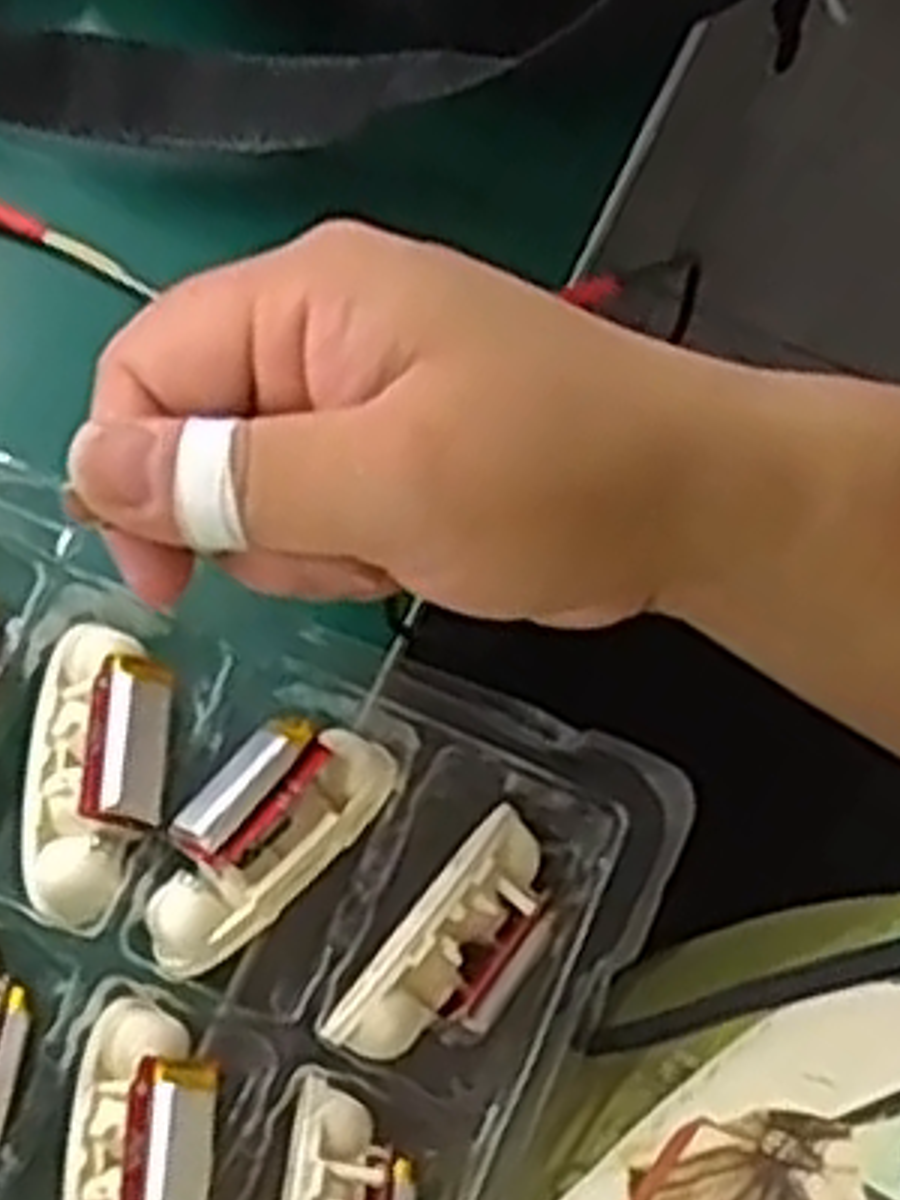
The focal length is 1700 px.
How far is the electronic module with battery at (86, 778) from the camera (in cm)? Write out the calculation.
Endpoints: (111, 625), (78, 934)
True span ≈ 6.5 cm
Span in the image = √((111 - 78)² + (934 - 625)²) = 311 px
Depth = focal length · true span / span in the image = 1700 · 6.5 / 311 = 35.5 cm
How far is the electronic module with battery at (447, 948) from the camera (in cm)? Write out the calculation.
Endpoints: (519, 812), (332, 1050)
True span ≈ 6.3 cm
Span in the image = √((519 - 332)² + (1050 - 812)²) = 303 px
Depth = focal length · true span / span in the image = 1700 · 6.3 / 303 = 35.3 cm
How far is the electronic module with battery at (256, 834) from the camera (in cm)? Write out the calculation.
Endpoints: (382, 743), (156, 969)
True span ≈ 6.7 cm
Span in the image = √((382 - 156)² + (969 - 743)²) = 320 px
Depth = focal length · true span / span in the image = 1700 · 6.7 / 320 = 35.6 cm
